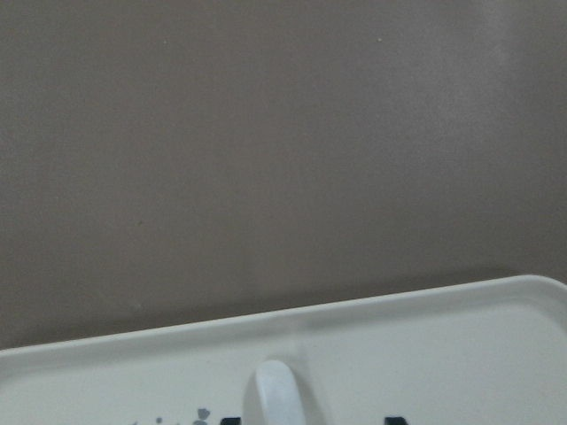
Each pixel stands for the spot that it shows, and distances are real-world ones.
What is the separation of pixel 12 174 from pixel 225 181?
4.39 inches

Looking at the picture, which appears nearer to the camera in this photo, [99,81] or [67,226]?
[67,226]

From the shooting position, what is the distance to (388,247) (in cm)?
21.4

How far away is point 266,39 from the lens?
0.249 m

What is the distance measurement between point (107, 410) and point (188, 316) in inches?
2.07

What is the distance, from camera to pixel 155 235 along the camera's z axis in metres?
0.210

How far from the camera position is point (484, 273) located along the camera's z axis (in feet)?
0.696

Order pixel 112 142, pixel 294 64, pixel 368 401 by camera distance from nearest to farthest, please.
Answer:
pixel 368 401 → pixel 112 142 → pixel 294 64

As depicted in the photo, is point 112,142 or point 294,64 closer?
point 112,142

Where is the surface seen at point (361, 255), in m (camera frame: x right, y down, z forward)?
(0.040, 0.021, 0.212)

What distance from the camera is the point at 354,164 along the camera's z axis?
227mm

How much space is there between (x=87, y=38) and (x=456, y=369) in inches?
10.67

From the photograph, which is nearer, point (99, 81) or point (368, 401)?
point (368, 401)

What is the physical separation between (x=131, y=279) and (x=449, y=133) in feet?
0.623

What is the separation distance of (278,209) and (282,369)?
0.079 meters

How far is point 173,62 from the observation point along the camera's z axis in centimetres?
24.1

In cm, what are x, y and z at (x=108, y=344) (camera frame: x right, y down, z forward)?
(-7.9, 5.9, 18.6)

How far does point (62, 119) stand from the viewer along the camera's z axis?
0.745ft

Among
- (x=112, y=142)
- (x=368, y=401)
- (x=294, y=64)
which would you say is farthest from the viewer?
(x=294, y=64)

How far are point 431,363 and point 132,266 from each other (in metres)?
0.152

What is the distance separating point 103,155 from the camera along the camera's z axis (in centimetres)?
22.2

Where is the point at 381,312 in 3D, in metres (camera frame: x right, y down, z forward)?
(0.047, 0.047, 0.200)

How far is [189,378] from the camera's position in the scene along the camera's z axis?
0.189m
